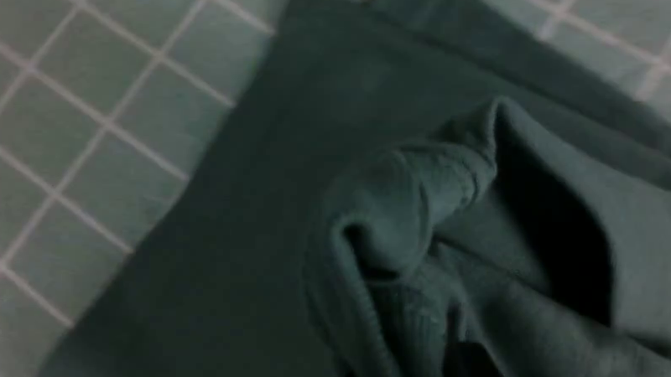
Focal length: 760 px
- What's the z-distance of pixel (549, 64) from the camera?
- roughly 31.0 cm
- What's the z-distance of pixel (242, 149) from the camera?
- roughly 33.4 cm
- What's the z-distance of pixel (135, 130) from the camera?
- roughly 35.2 cm
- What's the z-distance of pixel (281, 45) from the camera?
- roughly 34.4 cm
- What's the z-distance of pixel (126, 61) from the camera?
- roughly 36.3 cm
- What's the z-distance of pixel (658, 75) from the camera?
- roughly 30.4 cm
